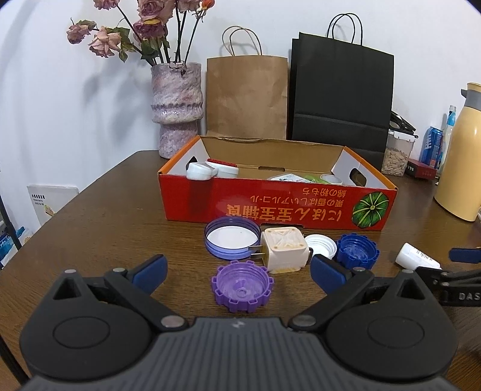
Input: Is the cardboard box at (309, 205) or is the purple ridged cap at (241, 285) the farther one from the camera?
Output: cardboard box
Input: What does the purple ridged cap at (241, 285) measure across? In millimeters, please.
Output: 53
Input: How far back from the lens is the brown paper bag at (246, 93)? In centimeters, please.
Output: 50.1
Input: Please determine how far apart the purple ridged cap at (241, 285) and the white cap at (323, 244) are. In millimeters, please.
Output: 114
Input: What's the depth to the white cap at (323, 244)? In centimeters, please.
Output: 24.4
